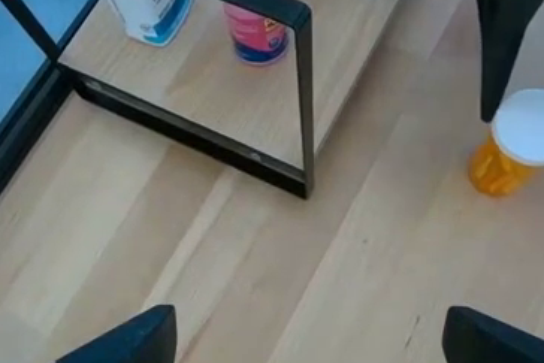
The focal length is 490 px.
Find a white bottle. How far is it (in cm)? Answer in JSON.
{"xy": [156, 6], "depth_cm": 30.5}
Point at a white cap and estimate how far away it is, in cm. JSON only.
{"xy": [534, 121], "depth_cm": 27.5}
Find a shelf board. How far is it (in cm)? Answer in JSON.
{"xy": [235, 96], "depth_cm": 32.0}
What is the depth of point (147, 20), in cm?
31.2
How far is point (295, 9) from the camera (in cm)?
17.6
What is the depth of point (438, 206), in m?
0.334
